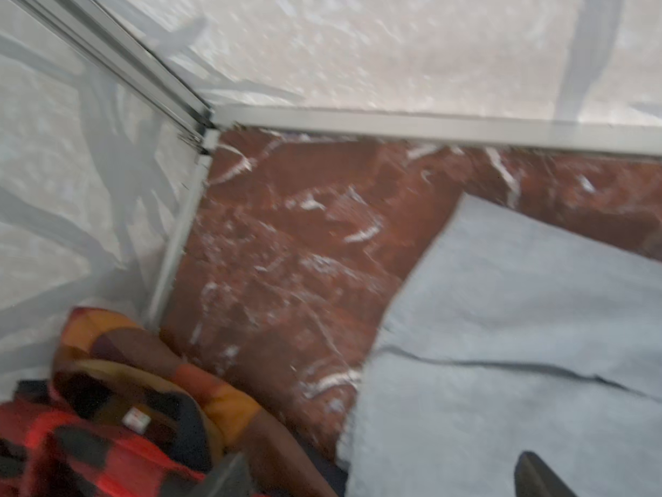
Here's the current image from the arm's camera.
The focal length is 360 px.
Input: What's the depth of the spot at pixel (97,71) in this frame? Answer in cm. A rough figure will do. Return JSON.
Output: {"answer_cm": 38}
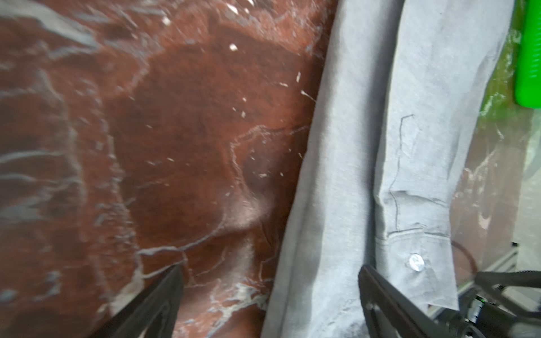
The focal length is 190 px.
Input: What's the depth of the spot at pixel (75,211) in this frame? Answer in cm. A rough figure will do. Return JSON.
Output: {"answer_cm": 8}
